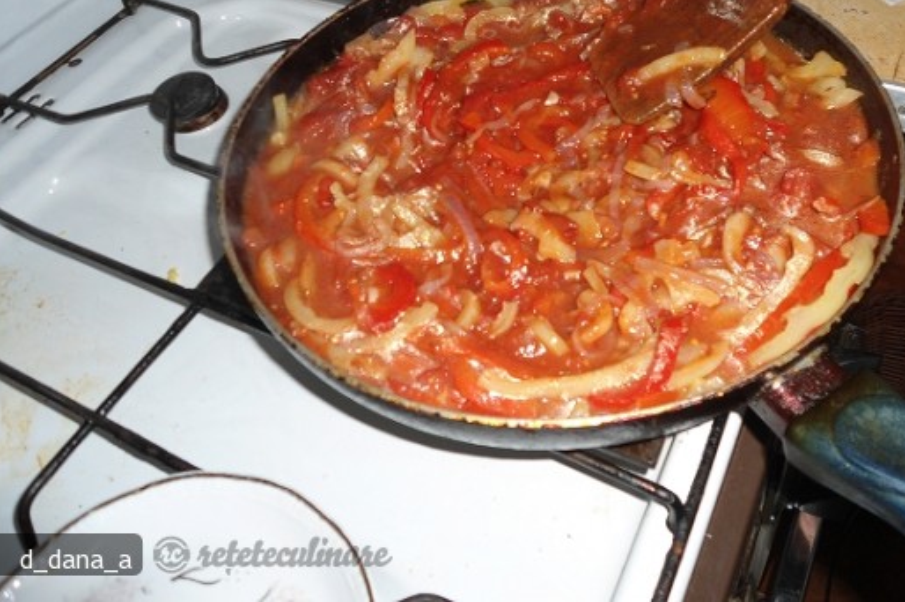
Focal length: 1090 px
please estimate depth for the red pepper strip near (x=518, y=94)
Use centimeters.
Approx. 44.2 cm.
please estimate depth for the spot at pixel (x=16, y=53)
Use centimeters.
Approx. 48.4 cm.
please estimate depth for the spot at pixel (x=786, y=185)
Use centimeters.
Approx. 40.9 cm.
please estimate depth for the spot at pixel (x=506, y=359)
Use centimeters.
Approx. 37.0 cm.
